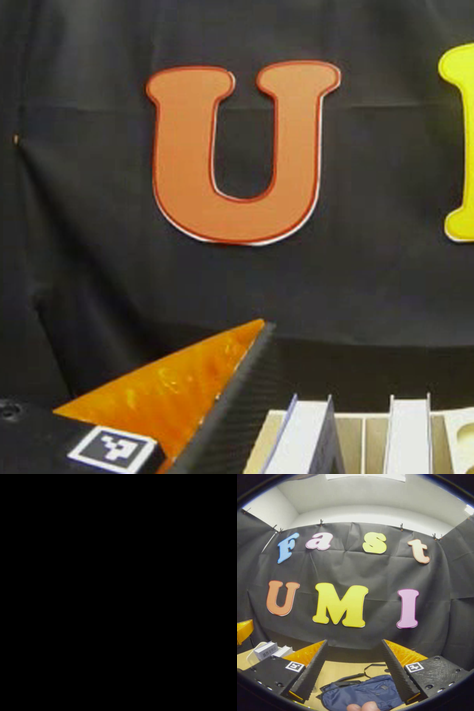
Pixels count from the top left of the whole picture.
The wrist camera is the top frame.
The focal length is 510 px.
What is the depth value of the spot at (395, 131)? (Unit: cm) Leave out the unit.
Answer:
63.5
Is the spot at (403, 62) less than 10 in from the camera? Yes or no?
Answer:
No
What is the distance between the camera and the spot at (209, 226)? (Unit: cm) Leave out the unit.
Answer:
79.0
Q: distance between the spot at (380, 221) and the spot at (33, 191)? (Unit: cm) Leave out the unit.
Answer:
61.3
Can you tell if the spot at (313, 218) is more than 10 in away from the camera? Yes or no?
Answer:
Yes
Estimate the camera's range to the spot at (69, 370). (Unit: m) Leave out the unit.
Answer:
0.940
